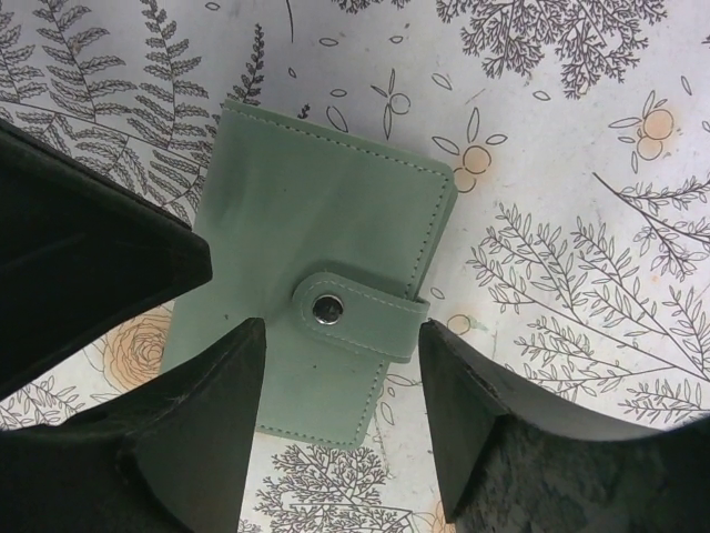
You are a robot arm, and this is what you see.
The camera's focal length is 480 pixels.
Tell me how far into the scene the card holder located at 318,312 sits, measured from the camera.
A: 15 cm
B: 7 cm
A

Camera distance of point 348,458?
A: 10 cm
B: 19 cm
B

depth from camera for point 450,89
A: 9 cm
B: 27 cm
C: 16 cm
C

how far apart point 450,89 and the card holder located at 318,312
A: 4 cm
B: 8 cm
B

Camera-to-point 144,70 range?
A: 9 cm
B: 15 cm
B

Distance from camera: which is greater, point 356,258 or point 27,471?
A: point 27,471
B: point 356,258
B

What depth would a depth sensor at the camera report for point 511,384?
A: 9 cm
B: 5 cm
A

